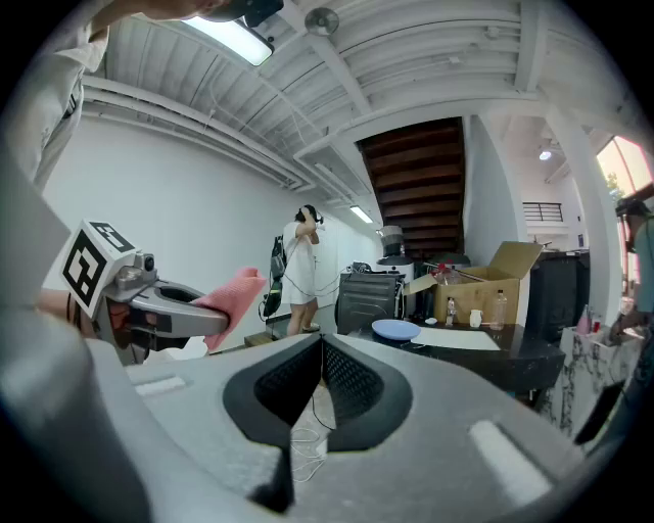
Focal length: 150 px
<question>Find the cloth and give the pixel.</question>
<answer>(232, 294)</answer>
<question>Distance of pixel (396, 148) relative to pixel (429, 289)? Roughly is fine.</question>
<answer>The distance separating pixel (429, 289) and pixel (396, 148) is roughly 6 feet.</answer>
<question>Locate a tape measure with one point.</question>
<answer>I can't answer that: there isn't a tape measure in the photo.</answer>
